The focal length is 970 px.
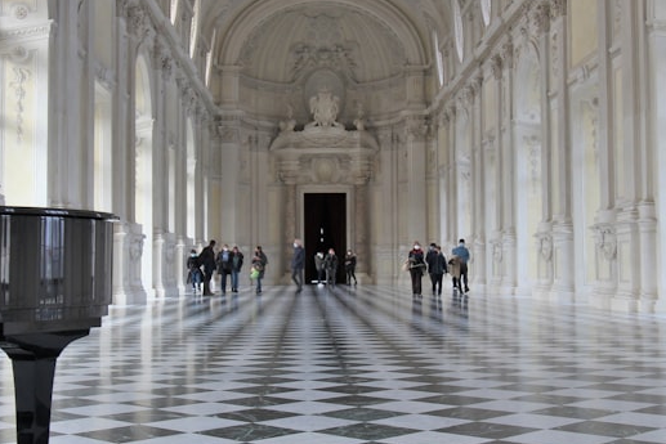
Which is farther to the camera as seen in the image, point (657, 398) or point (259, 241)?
point (259, 241)

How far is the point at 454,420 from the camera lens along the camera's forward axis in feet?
13.9

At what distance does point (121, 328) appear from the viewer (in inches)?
428

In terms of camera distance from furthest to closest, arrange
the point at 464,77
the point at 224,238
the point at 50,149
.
the point at 224,238 → the point at 464,77 → the point at 50,149

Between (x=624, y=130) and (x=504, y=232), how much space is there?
8.79 meters

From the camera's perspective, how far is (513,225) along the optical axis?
21934 millimetres

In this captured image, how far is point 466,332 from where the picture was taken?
32.3 feet

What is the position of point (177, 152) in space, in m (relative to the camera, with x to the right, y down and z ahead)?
(-4.11, -1.84, 25.59)

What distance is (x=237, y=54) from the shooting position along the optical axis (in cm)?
3501

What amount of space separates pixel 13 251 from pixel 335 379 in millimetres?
3420

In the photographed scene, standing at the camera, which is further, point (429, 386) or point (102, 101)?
point (102, 101)

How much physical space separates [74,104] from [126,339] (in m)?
5.92

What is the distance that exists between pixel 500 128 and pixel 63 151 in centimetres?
1251

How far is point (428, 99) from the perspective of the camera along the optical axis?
3533 centimetres

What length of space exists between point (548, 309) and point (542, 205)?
478 centimetres

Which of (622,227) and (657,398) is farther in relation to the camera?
(622,227)

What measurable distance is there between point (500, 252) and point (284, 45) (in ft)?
54.1

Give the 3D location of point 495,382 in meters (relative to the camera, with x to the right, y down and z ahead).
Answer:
(0.94, 0.93, 5.61)

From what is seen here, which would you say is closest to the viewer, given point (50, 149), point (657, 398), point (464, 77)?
point (657, 398)

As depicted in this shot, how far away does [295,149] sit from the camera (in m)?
35.8

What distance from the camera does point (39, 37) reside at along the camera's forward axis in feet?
43.2

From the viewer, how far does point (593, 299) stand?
15.6m

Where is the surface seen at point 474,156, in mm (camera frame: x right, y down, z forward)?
(3910, -1815, 26712)
